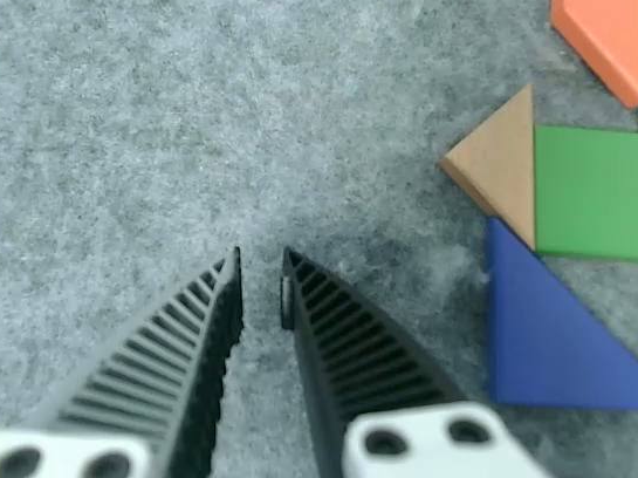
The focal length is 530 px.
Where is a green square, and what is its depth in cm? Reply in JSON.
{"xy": [599, 178], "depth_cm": 14.4}
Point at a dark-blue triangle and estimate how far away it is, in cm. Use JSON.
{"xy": [555, 357], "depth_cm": 13.5}
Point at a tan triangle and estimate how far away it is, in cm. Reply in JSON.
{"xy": [491, 164], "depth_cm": 14.6}
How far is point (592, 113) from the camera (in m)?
0.159
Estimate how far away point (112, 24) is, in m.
0.169
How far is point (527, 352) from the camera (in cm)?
13.5
